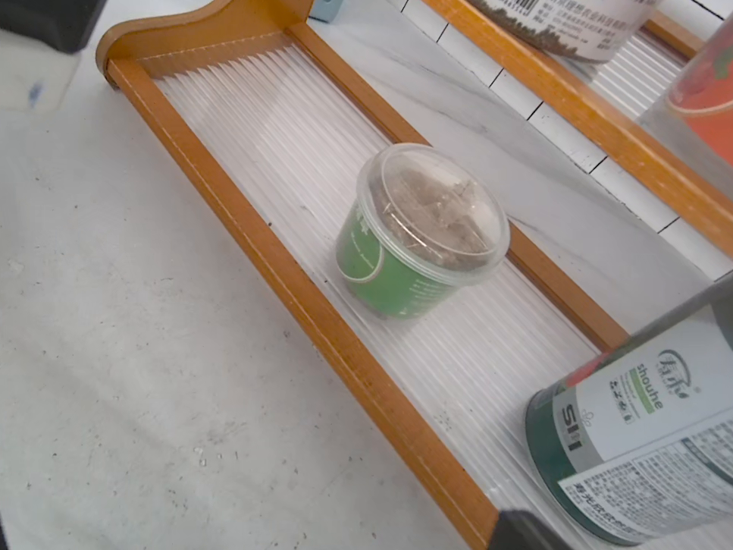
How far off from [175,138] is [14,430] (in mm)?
177

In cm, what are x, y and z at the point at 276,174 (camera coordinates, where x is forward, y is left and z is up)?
(33.9, 6.3, 6.3)

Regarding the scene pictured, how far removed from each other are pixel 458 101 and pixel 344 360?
338 mm

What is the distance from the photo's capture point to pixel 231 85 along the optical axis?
37.0 centimetres

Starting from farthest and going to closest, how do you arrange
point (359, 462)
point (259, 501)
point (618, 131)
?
point (359, 462) → point (259, 501) → point (618, 131)

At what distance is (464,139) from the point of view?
485 mm

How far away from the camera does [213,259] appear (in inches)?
11.25

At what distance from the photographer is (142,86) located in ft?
1.001

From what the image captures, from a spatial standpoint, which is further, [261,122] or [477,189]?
[261,122]

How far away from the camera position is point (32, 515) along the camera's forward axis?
0.178 m

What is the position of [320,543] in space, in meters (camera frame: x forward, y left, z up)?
(0.229, 0.022, -0.109)

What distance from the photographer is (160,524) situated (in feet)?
0.655

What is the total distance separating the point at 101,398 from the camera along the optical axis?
0.213m

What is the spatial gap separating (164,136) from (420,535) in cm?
24.6

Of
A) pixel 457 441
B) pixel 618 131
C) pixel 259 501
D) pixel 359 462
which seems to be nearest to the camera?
pixel 618 131

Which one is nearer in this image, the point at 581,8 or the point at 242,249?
the point at 581,8

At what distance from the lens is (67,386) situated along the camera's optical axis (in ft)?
0.683

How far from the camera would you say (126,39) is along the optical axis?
303 millimetres

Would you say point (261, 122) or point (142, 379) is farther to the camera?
point (261, 122)

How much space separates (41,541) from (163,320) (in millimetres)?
105

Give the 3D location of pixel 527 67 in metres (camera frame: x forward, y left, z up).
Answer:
(0.198, -0.055, 0.070)

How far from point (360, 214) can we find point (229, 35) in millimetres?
205

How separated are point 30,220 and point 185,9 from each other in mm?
260
